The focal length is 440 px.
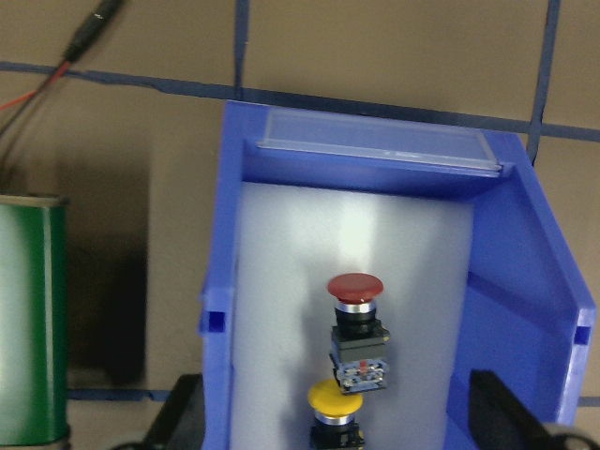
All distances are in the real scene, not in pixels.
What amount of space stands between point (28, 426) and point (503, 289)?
31.4 cm

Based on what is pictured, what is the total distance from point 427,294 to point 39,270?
260 mm

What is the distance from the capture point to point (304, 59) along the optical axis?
321mm

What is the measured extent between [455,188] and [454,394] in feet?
0.526

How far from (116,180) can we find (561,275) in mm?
295

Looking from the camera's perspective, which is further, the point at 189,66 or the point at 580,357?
the point at 189,66

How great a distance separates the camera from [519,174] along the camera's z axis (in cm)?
27.7

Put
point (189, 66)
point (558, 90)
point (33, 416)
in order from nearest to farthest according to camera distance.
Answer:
1. point (33, 416)
2. point (189, 66)
3. point (558, 90)

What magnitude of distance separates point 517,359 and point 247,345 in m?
0.180

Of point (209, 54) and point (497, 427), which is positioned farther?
point (209, 54)

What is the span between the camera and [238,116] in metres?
0.267

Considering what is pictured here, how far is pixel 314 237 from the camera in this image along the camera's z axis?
31.2 cm

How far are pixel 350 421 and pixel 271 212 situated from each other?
156 mm

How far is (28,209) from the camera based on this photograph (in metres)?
0.247

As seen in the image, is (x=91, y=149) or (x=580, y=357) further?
(x=91, y=149)

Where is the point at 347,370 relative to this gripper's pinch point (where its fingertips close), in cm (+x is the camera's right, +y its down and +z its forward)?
(1.8, 3.9, 12.9)

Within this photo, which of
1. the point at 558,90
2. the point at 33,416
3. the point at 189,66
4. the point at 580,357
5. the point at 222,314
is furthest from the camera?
the point at 558,90

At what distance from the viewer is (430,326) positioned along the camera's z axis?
1.095 feet

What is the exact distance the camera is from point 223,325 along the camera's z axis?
0.664 ft

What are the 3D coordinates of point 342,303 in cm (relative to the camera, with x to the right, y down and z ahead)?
(2.7, 5.1, 28.5)

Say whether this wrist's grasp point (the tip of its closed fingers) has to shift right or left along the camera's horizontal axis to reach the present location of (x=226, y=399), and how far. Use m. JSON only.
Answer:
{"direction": "left", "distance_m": 0.048}

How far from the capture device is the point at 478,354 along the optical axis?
312 mm

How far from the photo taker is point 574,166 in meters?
0.362

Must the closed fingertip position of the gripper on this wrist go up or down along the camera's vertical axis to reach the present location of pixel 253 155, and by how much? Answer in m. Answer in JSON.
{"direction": "up", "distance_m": 0.100}

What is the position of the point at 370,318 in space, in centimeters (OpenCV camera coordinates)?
(4.5, 6.1, 28.5)

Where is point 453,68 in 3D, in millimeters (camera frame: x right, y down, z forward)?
(117, -121, 336)

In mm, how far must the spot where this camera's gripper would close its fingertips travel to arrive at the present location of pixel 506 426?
61
